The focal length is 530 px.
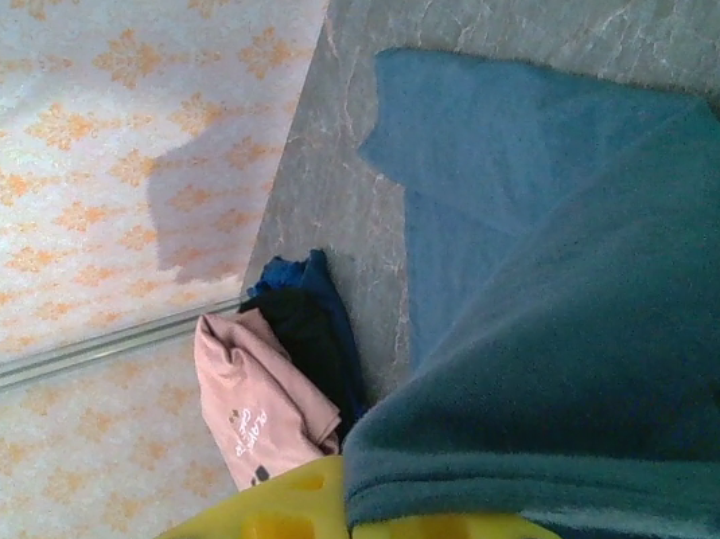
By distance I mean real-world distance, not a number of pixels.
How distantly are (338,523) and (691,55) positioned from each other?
9.78 inches

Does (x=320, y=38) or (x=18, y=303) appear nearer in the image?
(x=320, y=38)

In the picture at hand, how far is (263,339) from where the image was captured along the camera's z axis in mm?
545

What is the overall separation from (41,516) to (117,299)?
333mm

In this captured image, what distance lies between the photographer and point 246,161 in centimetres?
63.6

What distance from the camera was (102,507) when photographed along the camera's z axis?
773mm

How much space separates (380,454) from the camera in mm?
85

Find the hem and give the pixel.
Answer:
(564, 487)

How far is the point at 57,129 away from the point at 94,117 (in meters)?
0.03

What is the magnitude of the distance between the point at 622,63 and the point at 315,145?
1.097 ft

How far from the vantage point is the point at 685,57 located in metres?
0.23

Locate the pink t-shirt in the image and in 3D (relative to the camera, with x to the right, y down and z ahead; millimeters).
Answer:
(248, 395), at (-118, 134, 552)

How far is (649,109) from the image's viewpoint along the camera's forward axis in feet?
0.76

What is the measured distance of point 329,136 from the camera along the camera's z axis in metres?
0.51

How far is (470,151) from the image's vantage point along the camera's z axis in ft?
1.10

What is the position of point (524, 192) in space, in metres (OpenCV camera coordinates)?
(0.094, -0.044, 0.304)

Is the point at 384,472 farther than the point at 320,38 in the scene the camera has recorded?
No

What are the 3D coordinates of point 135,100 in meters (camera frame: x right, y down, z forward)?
(-0.207, -0.156, 0.483)

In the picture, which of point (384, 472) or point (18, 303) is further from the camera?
point (18, 303)
